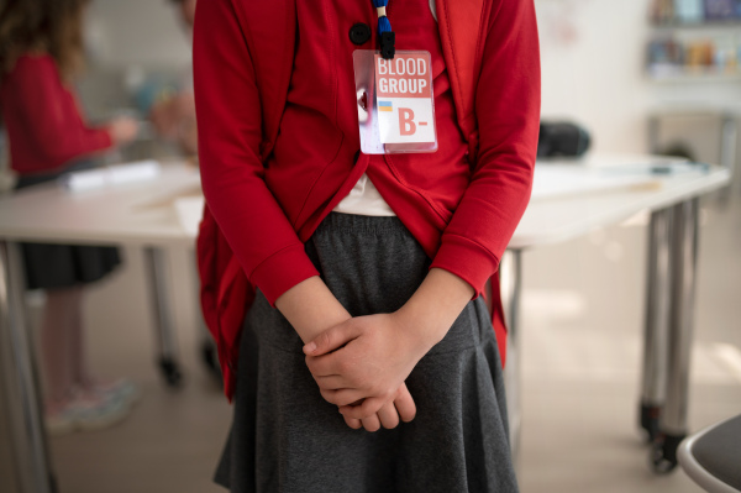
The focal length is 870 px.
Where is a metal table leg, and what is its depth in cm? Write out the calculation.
Pixel: (678, 334)
Endpoints: (668, 470), (688, 200)
Size in pixels = √((688 − 668)² + (470 − 200)²) = 271 px
True size ≈ 65.1 cm
Distance from the camera = focal length × true size ÷ size in pixels = 870 × 65.1 ÷ 271 = 209.0 cm
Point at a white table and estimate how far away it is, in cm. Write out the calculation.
Pixel: (658, 290)
Endpoints: (609, 160), (663, 471)
Size in pixels = √((663 − 609)² + (471 − 160)²) = 316 px
True size ≈ 76.0 cm
Distance from the camera = focal length × true size ÷ size in pixels = 870 × 76.0 ÷ 316 = 209.2 cm
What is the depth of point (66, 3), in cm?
241.6
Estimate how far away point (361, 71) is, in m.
1.296
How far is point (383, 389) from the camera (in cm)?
126.9
